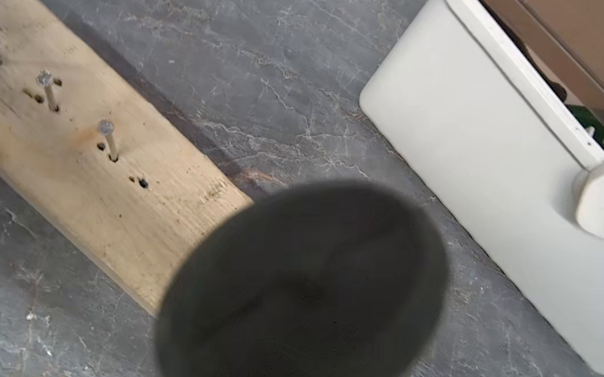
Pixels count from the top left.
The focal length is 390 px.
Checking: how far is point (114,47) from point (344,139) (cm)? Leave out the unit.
18.9
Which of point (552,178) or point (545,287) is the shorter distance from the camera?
point (552,178)
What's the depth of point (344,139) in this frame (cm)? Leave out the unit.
33.0
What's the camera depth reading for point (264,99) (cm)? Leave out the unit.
31.3
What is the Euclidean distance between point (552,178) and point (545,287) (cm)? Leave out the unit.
11.1
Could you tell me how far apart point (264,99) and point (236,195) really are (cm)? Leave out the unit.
10.6
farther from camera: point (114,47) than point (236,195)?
Yes.
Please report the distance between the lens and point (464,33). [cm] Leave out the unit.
23.6
